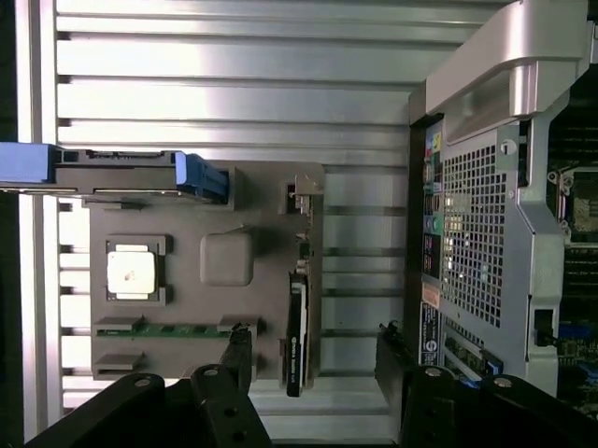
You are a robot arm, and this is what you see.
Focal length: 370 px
Prompt: Along the viewing direction, how far away is the tray at (187, 217)? Report lengths in centimeters. Tell me briefly.
Response: Close to 34.2 cm.

Prompt: Please report the distance between the lens and the gpu at (296, 336). Report lengths in centimeters. Tell me briefly.
Response: Somewhere near 27.6 cm.

Prompt: Compute the depth of the spot at (580, 38) in camera coordinates. Report lengths in centimeters. Tell me briefly.
Response: The camera is 18.5 cm from the spot at (580, 38).

Prompt: How far apart are the gpu at (296, 336) and the spot at (58, 310) in real space, point to point? Report lengths in centimeters. Tell me briefly.
Response: 24.0 cm or so.

Prompt: Where along the depth axis is the spot at (419, 288), counting from the camera? Report lengths in centimeters. Tell me briefly.
Response: Roughly 34.2 cm from the viewpoint.

